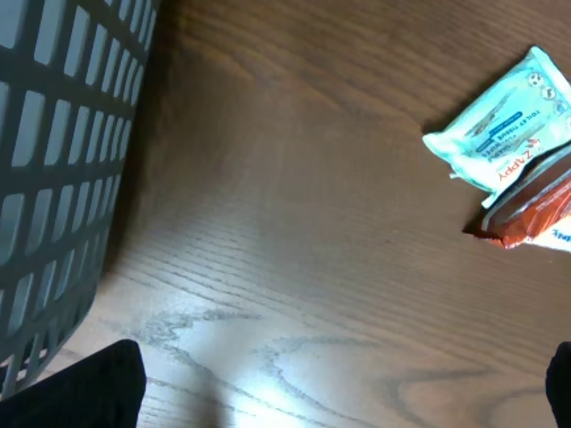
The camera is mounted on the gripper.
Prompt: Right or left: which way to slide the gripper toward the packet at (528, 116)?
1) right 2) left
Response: 1

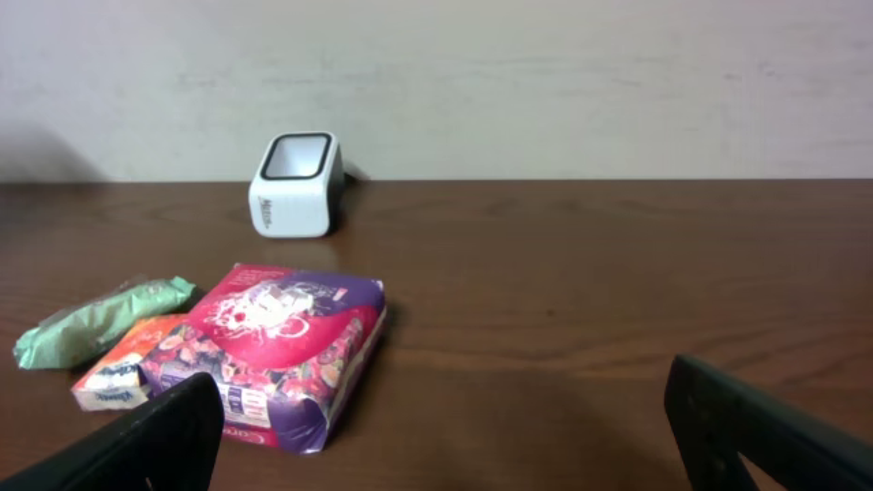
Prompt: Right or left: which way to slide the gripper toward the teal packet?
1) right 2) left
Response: 2

